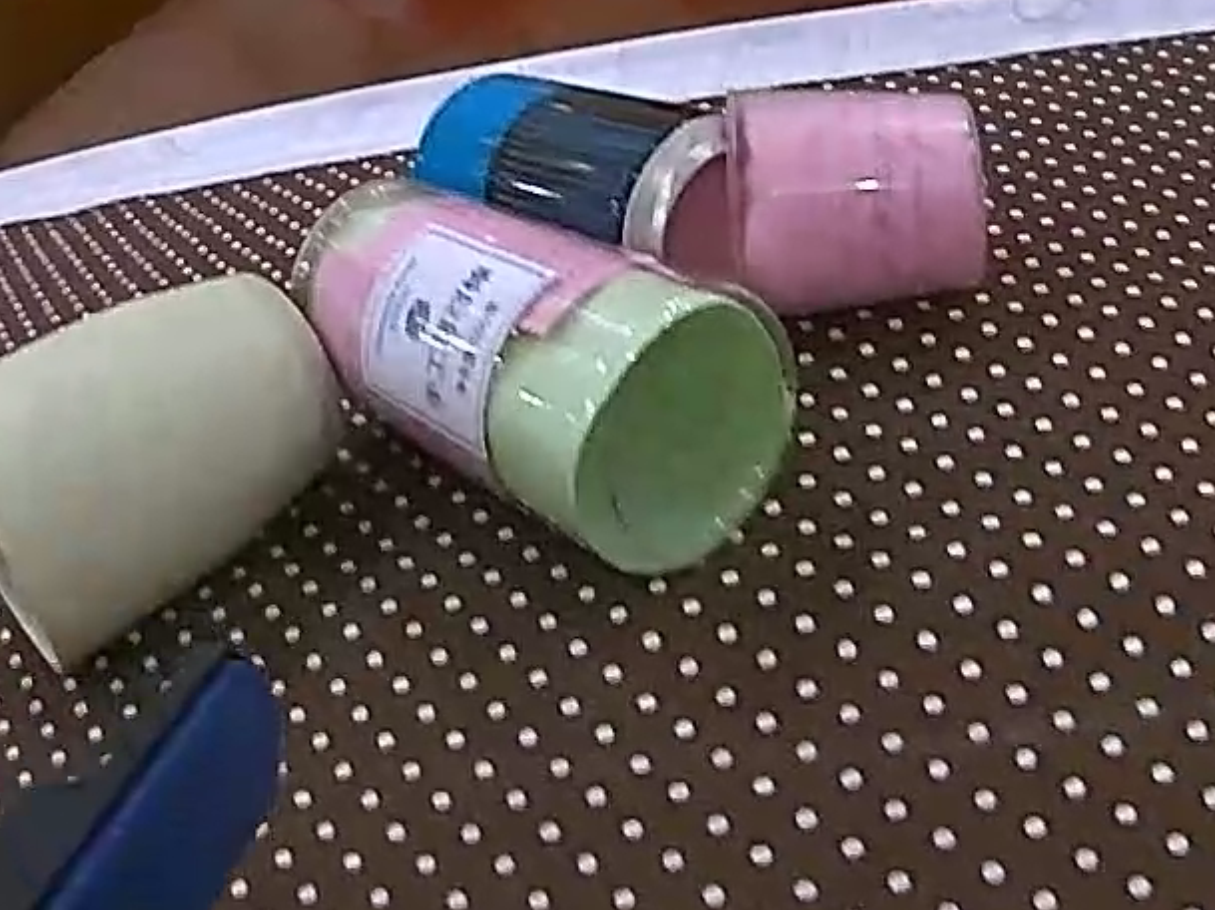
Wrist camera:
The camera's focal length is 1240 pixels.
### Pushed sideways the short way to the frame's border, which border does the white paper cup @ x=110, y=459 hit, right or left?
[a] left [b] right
a

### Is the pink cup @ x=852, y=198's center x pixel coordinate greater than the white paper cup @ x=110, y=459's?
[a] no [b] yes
b

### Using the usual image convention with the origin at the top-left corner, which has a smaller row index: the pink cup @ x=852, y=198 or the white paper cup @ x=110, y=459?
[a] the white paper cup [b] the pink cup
b

